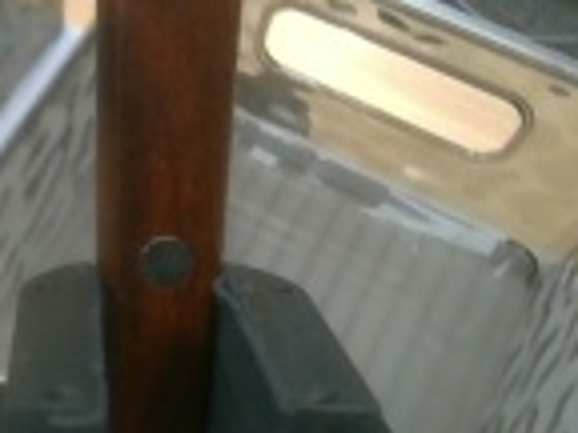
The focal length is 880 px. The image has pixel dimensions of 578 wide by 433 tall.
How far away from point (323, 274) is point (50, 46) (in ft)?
0.430

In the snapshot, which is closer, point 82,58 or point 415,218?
point 82,58

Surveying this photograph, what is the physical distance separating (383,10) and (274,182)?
74 mm

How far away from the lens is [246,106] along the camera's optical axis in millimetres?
326

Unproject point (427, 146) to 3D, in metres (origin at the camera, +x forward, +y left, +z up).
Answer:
(0.306, -0.043, 0.022)

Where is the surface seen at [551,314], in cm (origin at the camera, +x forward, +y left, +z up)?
(28.5, -7.6, -3.0)

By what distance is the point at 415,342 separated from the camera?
0.301 metres

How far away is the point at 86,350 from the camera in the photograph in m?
0.076

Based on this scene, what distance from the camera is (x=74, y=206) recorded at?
290 millimetres

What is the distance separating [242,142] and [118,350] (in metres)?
0.241

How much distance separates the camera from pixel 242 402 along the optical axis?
0.263ft

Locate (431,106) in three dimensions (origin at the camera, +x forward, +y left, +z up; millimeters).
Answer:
(292, -42, 34)

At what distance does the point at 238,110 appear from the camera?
12.88 inches

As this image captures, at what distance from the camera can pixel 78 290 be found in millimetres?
87

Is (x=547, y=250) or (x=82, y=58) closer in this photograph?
(x=82, y=58)

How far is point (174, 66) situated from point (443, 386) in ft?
0.769

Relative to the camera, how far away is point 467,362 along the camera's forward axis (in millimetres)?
302

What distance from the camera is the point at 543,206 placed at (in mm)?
308

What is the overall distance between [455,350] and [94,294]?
23.1 cm

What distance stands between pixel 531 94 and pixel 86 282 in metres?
0.210
